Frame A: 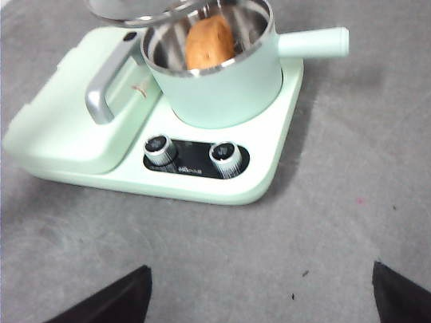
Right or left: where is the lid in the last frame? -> left
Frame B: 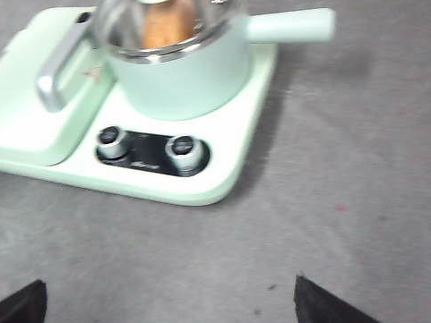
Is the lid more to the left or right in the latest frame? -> left
